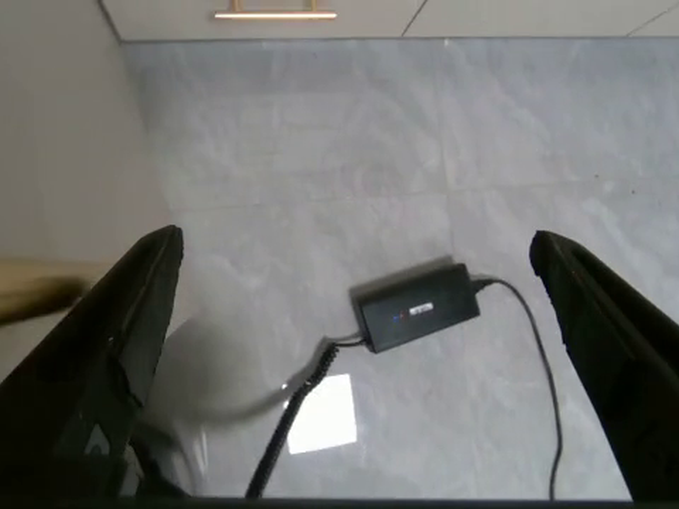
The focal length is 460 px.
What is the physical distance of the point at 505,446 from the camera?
86.0 centimetres

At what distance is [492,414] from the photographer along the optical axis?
2.798 feet

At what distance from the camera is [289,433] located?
30.41 inches

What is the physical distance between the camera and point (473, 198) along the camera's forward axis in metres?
0.864

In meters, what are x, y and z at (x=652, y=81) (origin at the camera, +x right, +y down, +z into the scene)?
(0.649, -0.360, 0.974)

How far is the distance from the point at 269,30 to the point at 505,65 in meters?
0.479

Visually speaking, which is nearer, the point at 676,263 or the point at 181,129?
the point at 181,129

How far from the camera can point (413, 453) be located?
816mm

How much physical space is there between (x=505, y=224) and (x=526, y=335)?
0.211 meters

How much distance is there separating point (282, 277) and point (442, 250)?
29.3 cm

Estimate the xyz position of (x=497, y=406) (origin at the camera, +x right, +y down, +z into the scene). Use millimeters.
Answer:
(287, 279, 854)

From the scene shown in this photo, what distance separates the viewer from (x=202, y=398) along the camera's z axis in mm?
747

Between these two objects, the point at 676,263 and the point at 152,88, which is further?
the point at 676,263

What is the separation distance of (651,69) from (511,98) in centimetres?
34.2

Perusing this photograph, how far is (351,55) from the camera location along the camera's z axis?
81.5 centimetres

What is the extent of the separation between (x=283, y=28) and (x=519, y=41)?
49.8 centimetres

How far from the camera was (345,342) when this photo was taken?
79.6cm

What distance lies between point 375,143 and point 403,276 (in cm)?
24.1

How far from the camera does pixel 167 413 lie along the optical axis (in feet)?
2.414

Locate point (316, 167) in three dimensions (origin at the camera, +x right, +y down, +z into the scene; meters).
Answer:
(-0.041, -0.150, 0.800)
